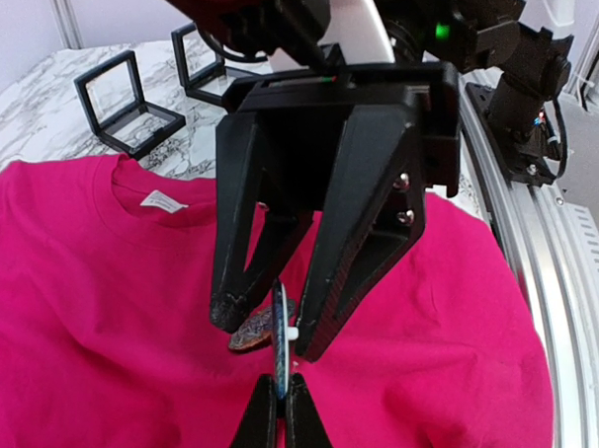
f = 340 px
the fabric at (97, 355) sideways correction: 10.7 centimetres to the left
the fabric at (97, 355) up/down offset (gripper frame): 5.8 centimetres down
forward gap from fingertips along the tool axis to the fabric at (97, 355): 5.4 centimetres
